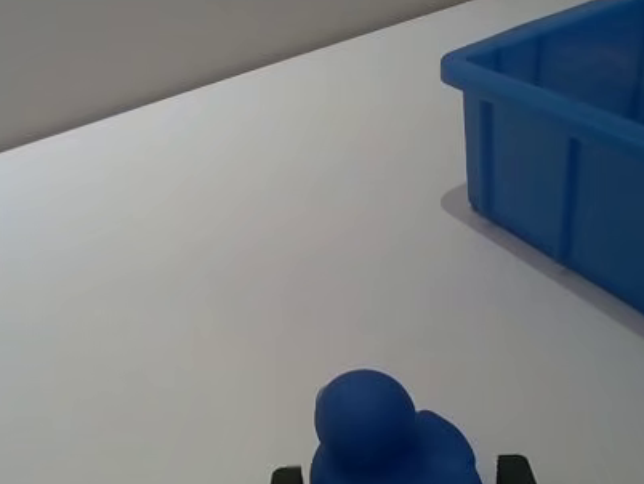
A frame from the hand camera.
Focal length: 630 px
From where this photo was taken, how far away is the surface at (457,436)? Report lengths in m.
I'd estimate 0.169 metres.

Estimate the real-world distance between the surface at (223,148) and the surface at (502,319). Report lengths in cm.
Best guess: 21.4 centimetres.

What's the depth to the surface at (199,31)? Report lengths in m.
Roughly 0.470 metres.

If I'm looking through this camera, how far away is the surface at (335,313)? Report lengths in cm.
Roughly 24.5 centimetres.

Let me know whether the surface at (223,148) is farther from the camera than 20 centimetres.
Yes.

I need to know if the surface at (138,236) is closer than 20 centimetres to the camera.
No.

